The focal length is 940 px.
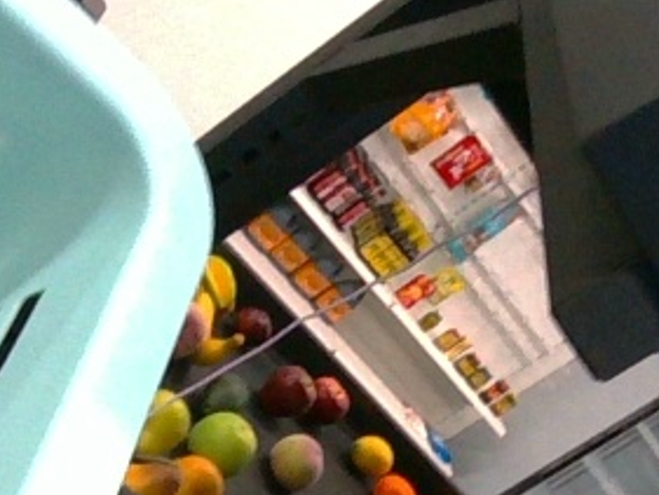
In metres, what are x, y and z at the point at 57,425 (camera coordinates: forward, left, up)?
(0.179, 0.051, -0.034)

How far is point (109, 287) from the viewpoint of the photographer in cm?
20.9

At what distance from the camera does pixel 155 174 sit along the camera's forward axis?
0.771ft

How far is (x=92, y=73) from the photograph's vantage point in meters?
0.24

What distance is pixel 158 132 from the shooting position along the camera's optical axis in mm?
244

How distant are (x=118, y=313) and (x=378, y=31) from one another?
0.44m

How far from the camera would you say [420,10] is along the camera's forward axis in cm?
60.4

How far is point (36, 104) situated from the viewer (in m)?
0.25

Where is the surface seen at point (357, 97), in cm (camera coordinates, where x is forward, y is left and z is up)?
(59.7, -1.9, 9.3)

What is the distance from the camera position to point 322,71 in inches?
23.77

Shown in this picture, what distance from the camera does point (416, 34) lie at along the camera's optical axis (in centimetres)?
53.8

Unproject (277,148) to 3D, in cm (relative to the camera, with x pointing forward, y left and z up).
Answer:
(64.5, 3.4, 6.5)

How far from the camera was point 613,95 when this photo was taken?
232 millimetres

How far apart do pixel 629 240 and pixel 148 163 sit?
0.426 feet
